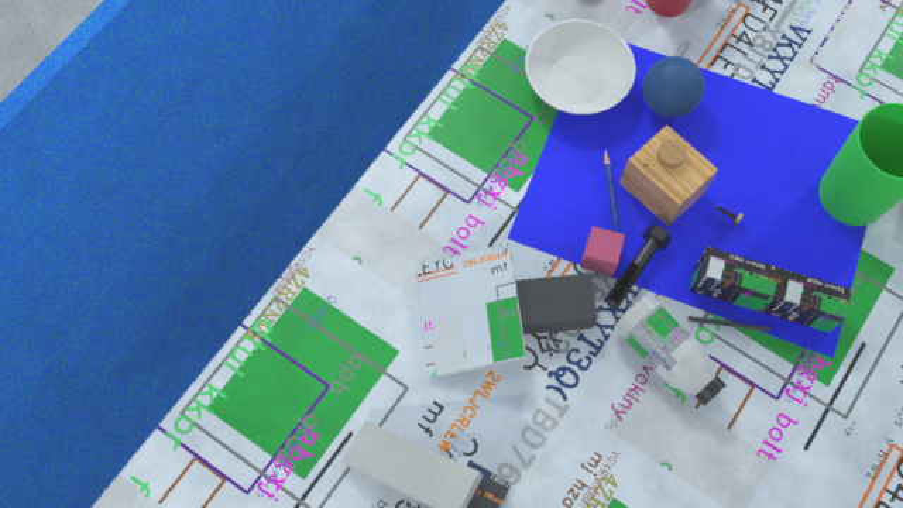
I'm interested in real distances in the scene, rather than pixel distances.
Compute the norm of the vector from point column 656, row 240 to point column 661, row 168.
7.5 centimeters
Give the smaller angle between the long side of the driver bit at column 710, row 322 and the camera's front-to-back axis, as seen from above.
85 deg
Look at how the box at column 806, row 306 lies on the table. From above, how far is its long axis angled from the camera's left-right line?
18 deg
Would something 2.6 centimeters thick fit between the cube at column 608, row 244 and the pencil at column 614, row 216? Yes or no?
no
